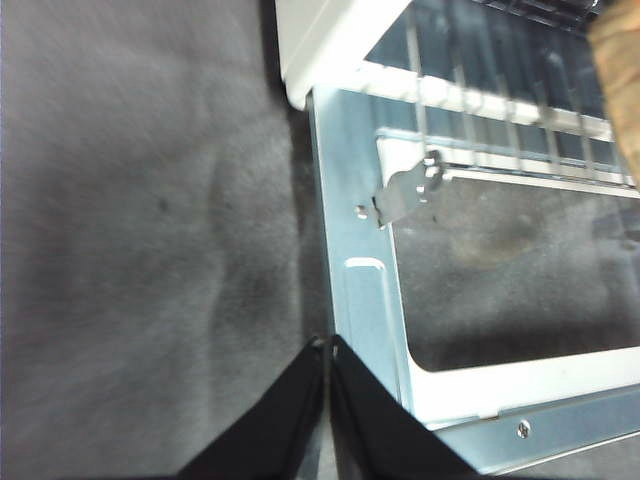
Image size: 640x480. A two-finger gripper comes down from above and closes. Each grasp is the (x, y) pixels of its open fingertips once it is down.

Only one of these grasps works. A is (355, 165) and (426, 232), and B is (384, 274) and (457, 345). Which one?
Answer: A

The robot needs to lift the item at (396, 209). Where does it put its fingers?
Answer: [[393, 256], [394, 146]]

